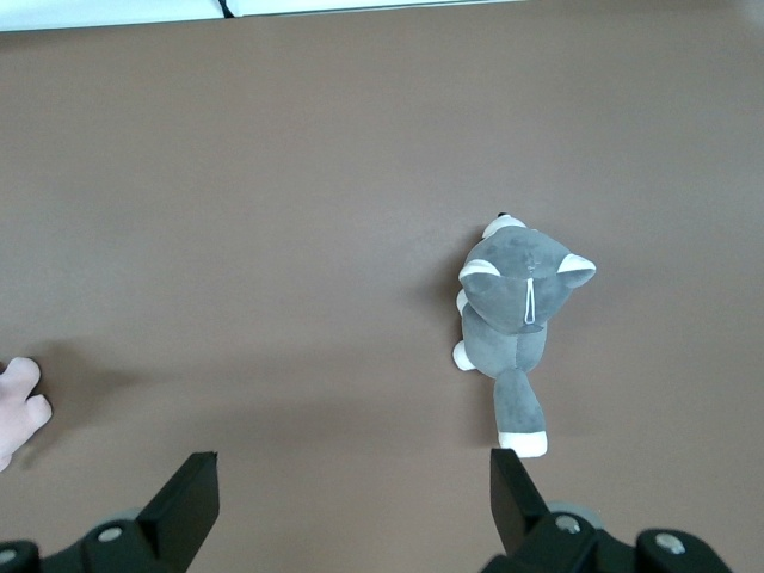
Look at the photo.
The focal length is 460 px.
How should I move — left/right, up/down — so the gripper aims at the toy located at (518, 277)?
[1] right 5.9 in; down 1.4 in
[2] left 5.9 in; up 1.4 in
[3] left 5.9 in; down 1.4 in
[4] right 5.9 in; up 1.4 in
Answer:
[4]
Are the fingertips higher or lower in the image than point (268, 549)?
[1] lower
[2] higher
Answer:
[2]
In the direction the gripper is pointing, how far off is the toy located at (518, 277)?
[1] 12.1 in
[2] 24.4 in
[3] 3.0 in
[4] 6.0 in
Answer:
[1]
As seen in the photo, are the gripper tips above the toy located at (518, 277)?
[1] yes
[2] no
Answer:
[2]
